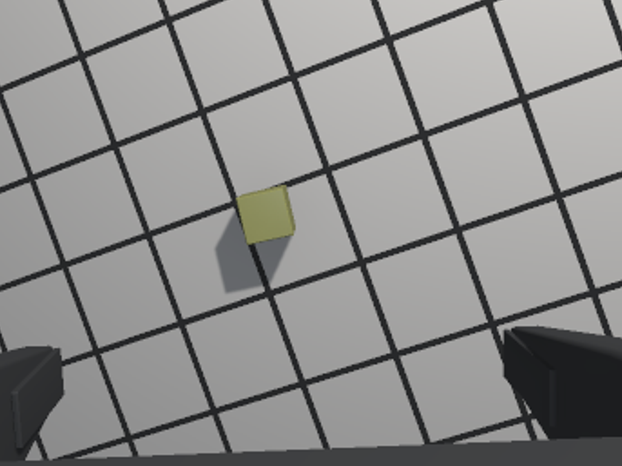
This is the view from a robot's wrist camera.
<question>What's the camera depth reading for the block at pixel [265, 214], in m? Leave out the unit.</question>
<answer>0.213</answer>
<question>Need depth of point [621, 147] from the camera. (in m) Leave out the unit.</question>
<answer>0.226</answer>
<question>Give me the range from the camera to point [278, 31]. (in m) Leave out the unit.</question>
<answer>0.218</answer>
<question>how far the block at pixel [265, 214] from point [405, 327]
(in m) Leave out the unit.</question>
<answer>0.088</answer>
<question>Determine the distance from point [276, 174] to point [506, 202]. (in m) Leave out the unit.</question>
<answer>0.107</answer>
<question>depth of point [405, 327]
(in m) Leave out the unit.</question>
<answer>0.243</answer>
